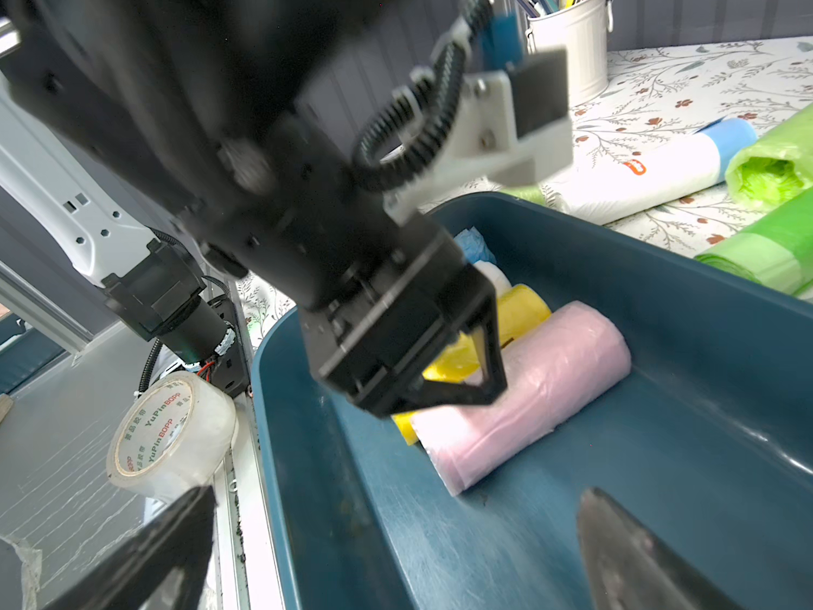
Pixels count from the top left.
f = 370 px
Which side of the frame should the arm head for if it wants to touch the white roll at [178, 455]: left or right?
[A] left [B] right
[A]
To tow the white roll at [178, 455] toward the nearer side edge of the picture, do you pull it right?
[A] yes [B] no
[B]
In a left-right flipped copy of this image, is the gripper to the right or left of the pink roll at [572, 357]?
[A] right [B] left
[A]
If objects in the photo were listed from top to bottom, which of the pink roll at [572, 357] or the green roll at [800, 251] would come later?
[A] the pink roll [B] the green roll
[A]
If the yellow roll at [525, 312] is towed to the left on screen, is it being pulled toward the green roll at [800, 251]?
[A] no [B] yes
[A]
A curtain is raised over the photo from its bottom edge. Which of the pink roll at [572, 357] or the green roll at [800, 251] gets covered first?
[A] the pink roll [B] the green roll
[A]
